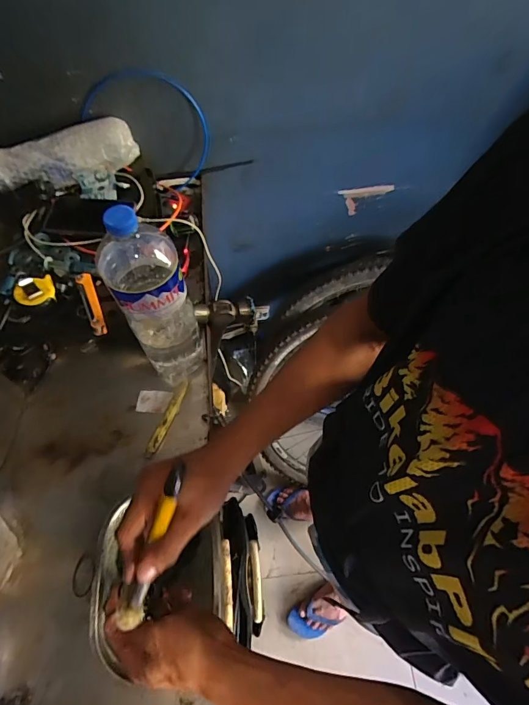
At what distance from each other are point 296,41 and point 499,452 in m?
0.581

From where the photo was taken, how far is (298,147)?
0.809 meters

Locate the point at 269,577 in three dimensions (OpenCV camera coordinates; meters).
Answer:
(0.014, 0.706, 1.235)

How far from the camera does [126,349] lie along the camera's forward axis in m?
0.658

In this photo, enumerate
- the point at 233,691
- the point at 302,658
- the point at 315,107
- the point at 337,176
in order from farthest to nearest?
the point at 302,658 → the point at 337,176 → the point at 315,107 → the point at 233,691

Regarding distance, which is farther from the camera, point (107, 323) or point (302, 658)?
point (302, 658)

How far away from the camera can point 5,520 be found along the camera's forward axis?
539 mm

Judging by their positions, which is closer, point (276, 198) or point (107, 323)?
point (107, 323)

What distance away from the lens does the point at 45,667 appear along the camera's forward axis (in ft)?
1.560

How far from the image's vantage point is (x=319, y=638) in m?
1.146

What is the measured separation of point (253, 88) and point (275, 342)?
750mm

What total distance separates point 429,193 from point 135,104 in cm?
69.6

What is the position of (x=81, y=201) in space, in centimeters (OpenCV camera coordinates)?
(-32.8, -27.0, 70.5)

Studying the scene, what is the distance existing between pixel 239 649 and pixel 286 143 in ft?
2.706

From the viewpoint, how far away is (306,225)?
1009 mm

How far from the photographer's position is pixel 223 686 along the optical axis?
13.66 inches

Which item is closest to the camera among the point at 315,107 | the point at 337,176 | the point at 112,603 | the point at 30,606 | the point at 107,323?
the point at 112,603

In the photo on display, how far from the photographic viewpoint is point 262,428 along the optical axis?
1.375 ft

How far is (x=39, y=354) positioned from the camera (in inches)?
25.20

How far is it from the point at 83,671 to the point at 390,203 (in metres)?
1.051

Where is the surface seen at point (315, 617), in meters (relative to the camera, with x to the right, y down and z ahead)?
(0.151, 0.788, 1.169)

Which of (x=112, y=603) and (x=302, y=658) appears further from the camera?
(x=302, y=658)
